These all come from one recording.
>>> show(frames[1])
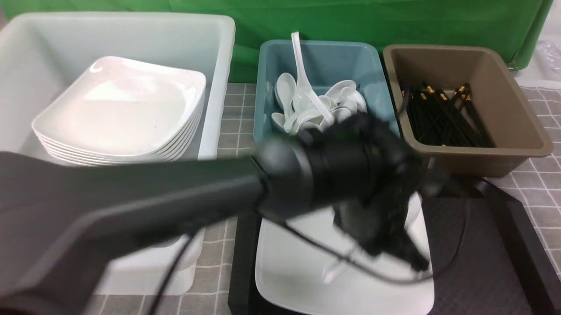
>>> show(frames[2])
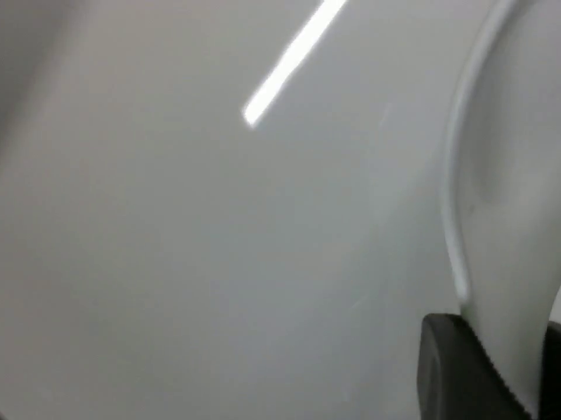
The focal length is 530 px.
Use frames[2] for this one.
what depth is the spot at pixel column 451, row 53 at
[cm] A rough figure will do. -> 16
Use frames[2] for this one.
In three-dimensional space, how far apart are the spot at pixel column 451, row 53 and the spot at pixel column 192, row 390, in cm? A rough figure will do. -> 14
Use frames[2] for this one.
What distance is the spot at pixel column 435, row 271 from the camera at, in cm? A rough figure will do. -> 17
